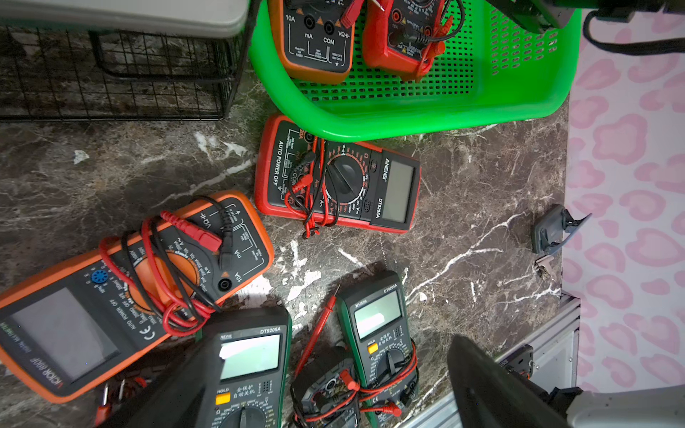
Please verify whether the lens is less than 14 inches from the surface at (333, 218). Yes.
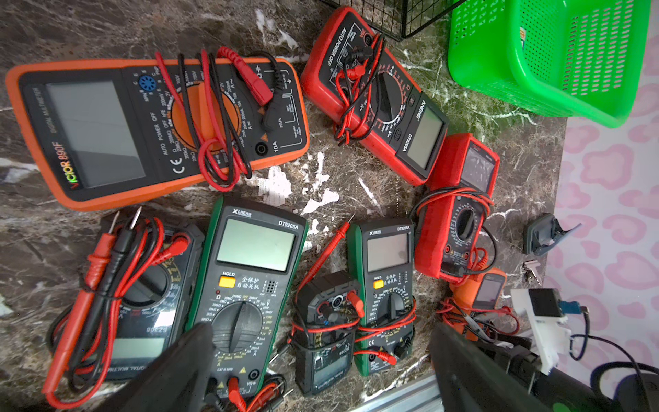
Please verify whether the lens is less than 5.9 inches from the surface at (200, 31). No.
